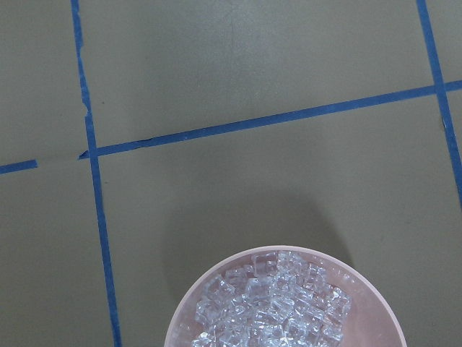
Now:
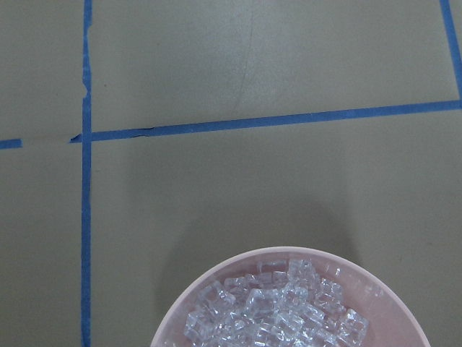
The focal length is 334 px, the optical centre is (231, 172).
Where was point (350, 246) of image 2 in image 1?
[336, 230]
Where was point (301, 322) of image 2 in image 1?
[292, 303]
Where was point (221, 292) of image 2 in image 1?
[223, 283]
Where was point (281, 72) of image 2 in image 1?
[263, 74]
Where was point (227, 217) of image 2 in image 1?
[225, 214]
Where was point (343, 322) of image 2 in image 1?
[329, 299]
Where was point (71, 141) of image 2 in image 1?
[80, 157]
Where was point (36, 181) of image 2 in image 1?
[54, 196]
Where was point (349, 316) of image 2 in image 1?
[334, 294]
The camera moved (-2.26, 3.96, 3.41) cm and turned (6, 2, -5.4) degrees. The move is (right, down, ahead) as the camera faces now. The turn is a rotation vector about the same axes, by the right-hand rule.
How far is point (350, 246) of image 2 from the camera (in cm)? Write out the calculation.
Same point in image 1: (336, 230)
Lens distortion: small
Without the rotation = (336, 230) rotated by (-6, -2, 5.4) degrees = (318, 275)
Disparity in x = 318 − 350 = -32 px
Pixels from centre = 318 − 231 = 87 px
Depth = (focal length × move right − pixels from centre × move ahead) ÷ disparity = (334 × (-2.26) − 87 × 3.41) ÷ (-32) = (-754.84 − 296.67) ÷ (-32) = -1051.51 ÷ (-32) = 32.9 cm
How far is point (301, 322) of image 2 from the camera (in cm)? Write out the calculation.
Same point in image 1: (292, 303)
Lens distortion: small
Without the rotation = (292, 303) rotated by (-6, -2, 5.4) degrees = (268, 349)
Disparity in x = 268 − 301 = -33 px
Pixels from centre = 268 − 231 = 37 px
Depth = (focal length × move right − pixels from centre × move ahead) ÷ disparity = (334 × (-2.26) − 37 × 3.41) ÷ (-33) = (-754.84 − 126.17) ÷ (-33) = -881.01 ÷ (-33) = 26.7 cm
